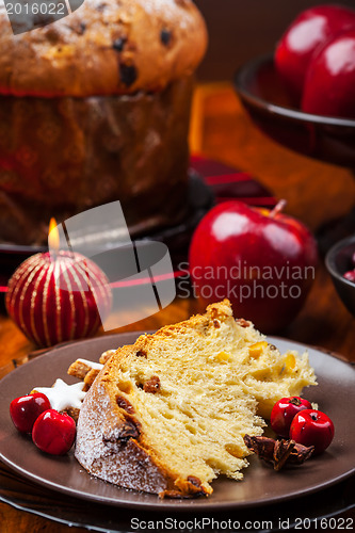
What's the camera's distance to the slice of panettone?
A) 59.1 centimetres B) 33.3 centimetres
A

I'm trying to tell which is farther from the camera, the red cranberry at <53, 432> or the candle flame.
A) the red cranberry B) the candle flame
B

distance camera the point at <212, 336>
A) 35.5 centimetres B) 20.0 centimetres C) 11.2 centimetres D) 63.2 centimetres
D

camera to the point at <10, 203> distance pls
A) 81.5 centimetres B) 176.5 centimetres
A

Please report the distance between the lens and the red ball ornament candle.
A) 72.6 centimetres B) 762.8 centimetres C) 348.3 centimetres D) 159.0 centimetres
A

